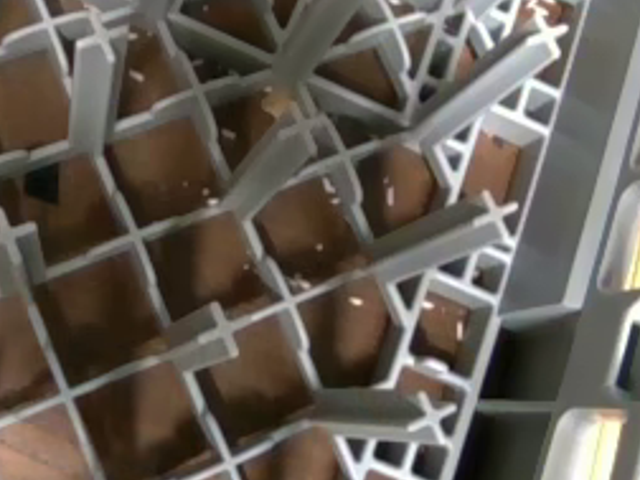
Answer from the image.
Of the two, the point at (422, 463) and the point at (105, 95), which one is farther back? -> point at (422, 463)
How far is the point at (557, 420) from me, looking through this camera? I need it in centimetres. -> 24.2
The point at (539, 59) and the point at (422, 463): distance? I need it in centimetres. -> 14.0
